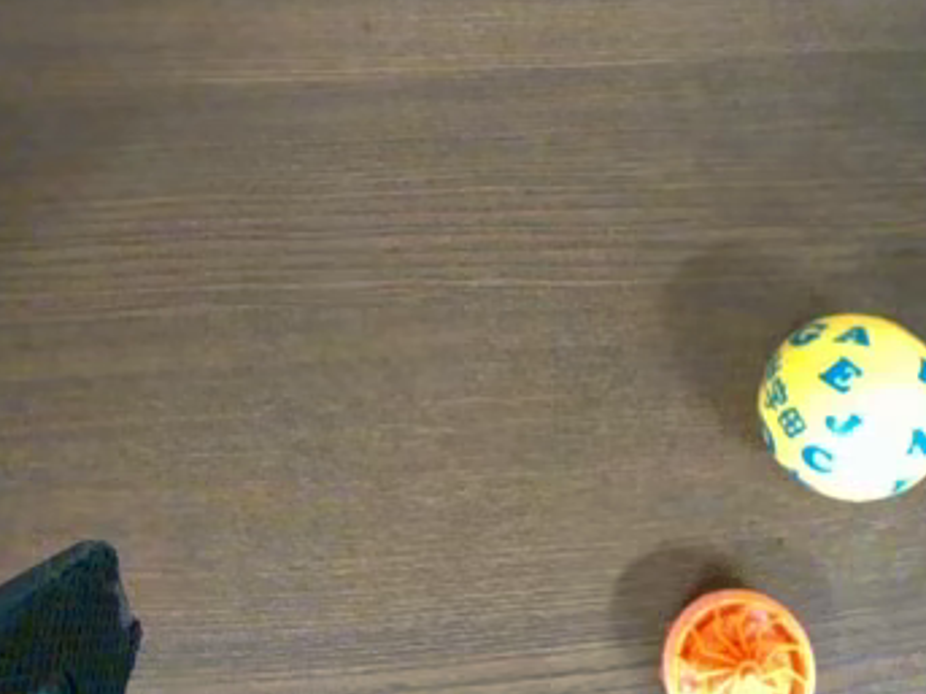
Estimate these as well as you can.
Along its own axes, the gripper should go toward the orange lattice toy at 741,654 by 2.5in to the right and 6.9in down.
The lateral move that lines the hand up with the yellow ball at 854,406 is 3.9in to the right.
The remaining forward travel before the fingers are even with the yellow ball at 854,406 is 6.7in.
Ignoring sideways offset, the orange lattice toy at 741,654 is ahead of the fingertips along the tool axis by 5.5in.
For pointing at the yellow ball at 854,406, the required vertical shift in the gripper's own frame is down.
